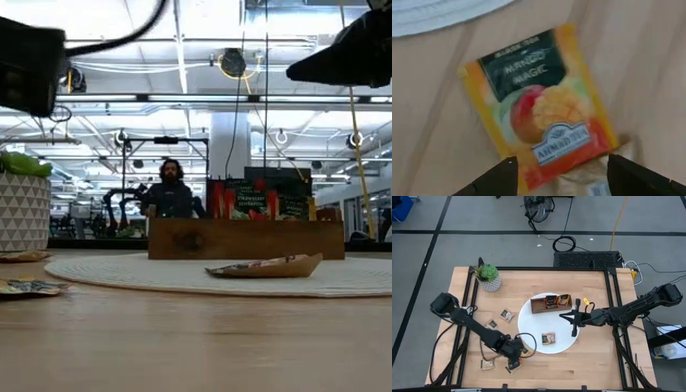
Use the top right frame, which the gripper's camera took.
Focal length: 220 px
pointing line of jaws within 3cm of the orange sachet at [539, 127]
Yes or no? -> yes
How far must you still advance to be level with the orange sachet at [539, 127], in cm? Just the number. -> 1.5
